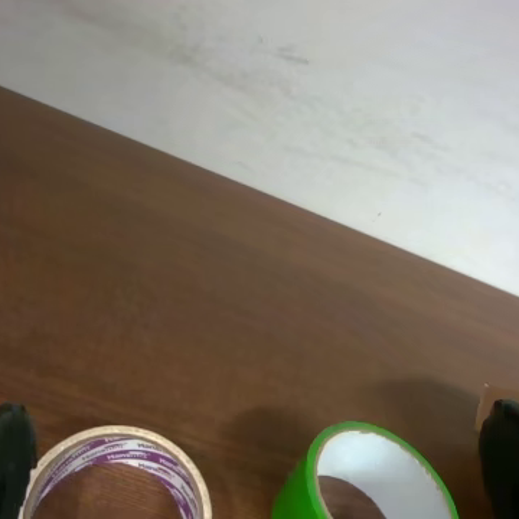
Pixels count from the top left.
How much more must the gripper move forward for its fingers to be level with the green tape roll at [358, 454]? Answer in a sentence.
The forward offset of the green tape roll at [358, 454] from the gripper's fingertips along the gripper's axis is 5.2 inches.
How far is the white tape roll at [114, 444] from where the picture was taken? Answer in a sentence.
From the look of it, the white tape roll at [114, 444] is 9.7 inches from the camera.
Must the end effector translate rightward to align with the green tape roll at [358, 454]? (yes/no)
yes
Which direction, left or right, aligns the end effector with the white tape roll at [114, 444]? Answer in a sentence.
Relative to the gripper, the white tape roll at [114, 444] is on the left.
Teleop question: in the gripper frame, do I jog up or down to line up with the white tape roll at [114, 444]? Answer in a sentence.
In the gripper's own frame, pointing straight at the white tape roll at [114, 444] requires the gripper to move down.
